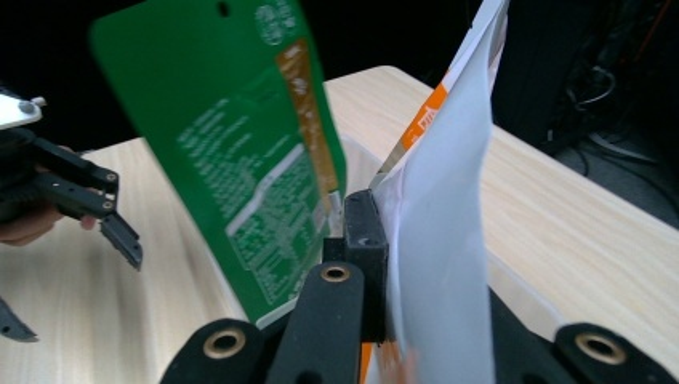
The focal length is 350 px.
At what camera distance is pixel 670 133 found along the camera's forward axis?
1.27 m

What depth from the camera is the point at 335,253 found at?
93 millimetres

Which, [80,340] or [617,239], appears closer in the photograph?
[80,340]

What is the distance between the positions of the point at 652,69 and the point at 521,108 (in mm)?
514

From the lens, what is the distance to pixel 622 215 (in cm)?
34.8

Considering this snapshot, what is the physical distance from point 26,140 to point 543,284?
39.9 cm

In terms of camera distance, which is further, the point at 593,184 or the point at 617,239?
the point at 593,184

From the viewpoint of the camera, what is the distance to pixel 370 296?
0.08m

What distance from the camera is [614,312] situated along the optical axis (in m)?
0.28

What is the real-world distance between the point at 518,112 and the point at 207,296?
130.4cm

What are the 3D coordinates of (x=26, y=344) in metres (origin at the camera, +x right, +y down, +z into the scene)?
(-0.249, 0.122, 0.276)

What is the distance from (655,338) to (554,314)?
0.15 m

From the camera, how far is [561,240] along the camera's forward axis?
328 millimetres

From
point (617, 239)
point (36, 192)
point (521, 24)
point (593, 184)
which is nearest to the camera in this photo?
point (36, 192)

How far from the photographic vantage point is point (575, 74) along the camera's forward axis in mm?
1219

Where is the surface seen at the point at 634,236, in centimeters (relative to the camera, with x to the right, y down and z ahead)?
(28.2, 4.2, 32.9)

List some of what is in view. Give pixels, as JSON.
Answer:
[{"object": "green packet", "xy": [241, 151]}, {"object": "white packet", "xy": [444, 240]}]

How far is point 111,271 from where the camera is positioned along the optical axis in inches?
12.78
